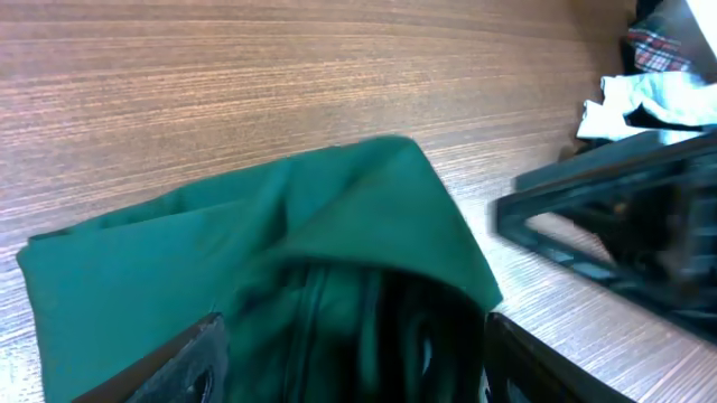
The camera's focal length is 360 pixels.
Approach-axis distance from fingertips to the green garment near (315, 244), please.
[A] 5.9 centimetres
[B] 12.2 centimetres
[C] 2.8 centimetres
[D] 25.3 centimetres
[B] 12.2 centimetres
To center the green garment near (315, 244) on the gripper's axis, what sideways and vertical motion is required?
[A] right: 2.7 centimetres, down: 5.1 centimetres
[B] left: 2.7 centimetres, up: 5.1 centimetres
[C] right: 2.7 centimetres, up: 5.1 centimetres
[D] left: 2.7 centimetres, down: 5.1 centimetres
[D] left: 2.7 centimetres, down: 5.1 centimetres
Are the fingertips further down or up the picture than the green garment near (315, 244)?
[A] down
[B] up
[A] down
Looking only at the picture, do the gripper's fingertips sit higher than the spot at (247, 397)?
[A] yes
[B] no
[A] yes
